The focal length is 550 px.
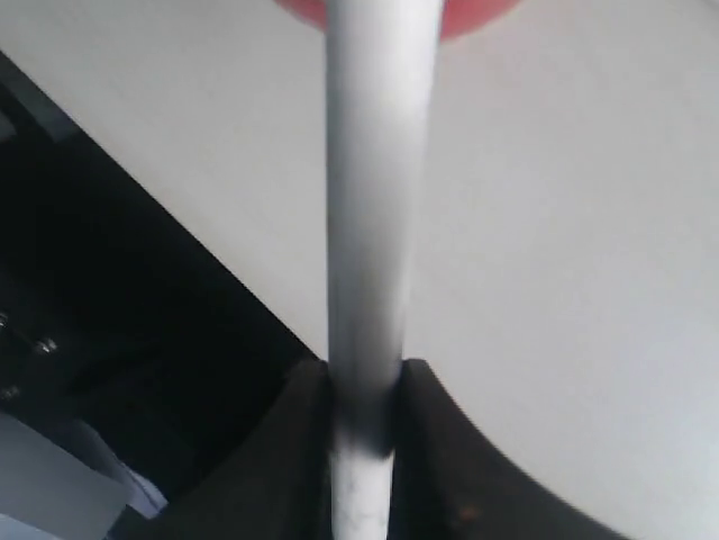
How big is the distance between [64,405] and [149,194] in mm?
163

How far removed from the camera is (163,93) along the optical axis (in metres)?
0.277

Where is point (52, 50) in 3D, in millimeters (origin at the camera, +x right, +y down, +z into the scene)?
(-154, -100, 281)

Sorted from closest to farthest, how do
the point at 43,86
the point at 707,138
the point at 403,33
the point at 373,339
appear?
the point at 403,33 → the point at 373,339 → the point at 707,138 → the point at 43,86

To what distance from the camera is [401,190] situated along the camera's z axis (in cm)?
8.4

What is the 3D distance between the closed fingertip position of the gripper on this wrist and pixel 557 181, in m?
0.173

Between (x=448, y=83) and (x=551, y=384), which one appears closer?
(x=448, y=83)

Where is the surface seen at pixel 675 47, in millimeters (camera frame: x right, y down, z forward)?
(130, -82, 229)

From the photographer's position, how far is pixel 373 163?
0.081 meters

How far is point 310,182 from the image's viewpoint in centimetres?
27.6

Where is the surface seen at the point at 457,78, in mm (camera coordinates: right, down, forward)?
(45, -76, 249)

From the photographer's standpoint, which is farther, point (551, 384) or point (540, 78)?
point (551, 384)

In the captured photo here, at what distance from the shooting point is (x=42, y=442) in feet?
1.012

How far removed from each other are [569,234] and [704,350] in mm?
84

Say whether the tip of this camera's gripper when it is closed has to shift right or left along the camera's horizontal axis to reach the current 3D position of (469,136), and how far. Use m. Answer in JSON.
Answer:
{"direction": "right", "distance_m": 0.050}

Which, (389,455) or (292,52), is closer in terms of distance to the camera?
(389,455)

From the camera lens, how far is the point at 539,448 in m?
0.289

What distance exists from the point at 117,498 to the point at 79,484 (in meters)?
0.024

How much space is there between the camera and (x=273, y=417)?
0.299ft

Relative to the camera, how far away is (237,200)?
28.6cm

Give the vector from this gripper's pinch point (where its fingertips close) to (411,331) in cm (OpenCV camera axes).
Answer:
(2.6, 0.9, 16.6)

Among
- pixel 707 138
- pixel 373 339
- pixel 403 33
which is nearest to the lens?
pixel 403 33

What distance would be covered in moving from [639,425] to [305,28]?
250 mm

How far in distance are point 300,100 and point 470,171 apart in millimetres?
87

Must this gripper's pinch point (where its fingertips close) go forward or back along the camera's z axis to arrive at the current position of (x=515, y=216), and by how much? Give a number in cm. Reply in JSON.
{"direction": "forward", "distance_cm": 14.1}

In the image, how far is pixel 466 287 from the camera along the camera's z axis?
0.275 m

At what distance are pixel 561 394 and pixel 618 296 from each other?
5.7 cm
